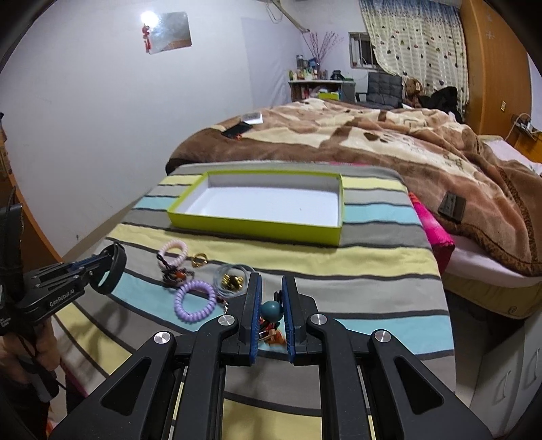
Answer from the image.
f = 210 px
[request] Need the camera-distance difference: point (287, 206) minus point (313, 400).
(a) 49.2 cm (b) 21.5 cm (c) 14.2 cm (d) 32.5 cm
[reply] b
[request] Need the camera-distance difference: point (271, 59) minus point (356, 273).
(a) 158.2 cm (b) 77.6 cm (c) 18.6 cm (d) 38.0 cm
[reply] a
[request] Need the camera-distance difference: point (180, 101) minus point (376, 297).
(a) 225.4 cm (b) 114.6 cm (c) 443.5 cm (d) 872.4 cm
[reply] b
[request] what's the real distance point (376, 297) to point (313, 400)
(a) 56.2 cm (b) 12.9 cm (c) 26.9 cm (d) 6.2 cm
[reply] b
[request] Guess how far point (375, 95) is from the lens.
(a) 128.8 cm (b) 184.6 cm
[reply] b
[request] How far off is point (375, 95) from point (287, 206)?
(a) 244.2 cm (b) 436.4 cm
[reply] a
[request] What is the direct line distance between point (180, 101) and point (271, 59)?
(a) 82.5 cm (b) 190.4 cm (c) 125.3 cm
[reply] c
